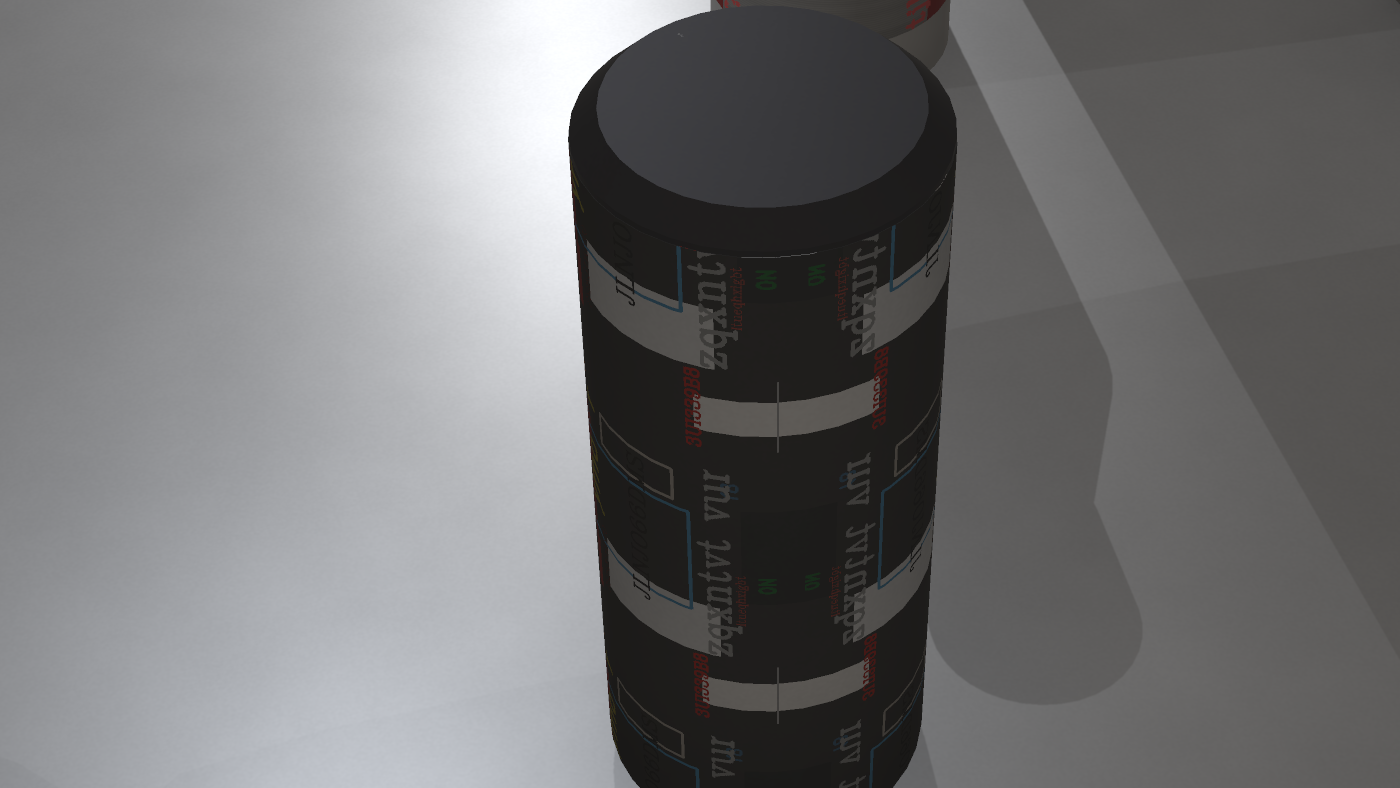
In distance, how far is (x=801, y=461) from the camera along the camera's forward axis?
353mm

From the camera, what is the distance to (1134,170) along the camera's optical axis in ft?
1.781

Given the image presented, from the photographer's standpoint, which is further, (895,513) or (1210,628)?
(1210,628)

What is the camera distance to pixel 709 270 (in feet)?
1.082

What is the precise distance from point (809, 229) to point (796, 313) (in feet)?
0.043

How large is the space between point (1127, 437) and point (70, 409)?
0.674 ft

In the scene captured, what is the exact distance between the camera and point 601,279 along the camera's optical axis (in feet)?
1.134

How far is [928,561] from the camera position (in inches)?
15.55

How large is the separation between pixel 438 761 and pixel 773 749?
66mm

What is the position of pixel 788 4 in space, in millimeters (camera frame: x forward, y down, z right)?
(546, -84, 19)

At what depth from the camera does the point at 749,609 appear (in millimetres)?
375

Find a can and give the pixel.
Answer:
(764, 392)

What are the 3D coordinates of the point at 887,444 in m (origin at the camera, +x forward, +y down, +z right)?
(0.359, 0.007, 0.027)

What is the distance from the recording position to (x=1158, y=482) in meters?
0.476

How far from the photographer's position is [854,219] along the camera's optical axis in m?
0.328

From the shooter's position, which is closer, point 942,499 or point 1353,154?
point 942,499

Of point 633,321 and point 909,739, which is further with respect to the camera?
point 909,739

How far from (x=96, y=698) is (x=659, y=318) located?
15.7 cm
